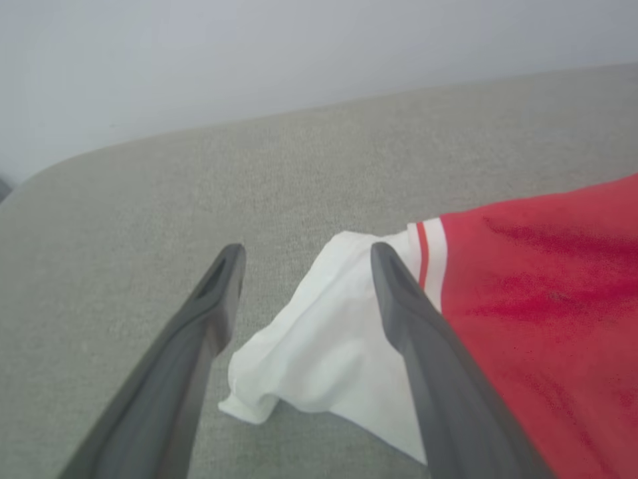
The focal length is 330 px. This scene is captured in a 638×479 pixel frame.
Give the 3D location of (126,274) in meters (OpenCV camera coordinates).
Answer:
(-0.133, 0.024, 0.222)

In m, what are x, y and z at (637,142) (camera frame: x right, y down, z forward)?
(0.249, -0.076, 0.238)

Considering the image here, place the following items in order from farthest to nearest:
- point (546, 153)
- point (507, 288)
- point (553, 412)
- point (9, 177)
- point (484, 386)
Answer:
1. point (9, 177)
2. point (546, 153)
3. point (507, 288)
4. point (553, 412)
5. point (484, 386)

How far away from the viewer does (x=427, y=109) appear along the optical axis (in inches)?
12.32

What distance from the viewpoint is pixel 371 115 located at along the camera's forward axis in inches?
12.66

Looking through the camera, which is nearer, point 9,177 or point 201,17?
point 201,17

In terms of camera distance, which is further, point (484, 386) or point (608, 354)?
point (608, 354)

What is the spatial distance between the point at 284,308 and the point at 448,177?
0.153 m

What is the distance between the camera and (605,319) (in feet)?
0.477

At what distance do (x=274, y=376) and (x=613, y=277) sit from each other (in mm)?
165

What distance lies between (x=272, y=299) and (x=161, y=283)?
0.078 meters

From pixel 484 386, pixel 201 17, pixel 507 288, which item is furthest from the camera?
pixel 201 17

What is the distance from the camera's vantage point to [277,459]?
0.144 m

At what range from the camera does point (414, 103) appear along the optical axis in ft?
1.073

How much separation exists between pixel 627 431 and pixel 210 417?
17.7cm

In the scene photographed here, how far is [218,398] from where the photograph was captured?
6.41 inches

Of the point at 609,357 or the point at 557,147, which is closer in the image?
the point at 609,357

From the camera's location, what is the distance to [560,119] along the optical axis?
0.890ft

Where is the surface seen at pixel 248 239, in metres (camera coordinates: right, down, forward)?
(-0.049, 0.000, 0.225)

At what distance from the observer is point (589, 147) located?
241mm

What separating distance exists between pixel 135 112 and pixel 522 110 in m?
0.553

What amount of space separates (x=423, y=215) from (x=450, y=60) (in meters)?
0.417

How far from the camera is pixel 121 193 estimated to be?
0.948ft
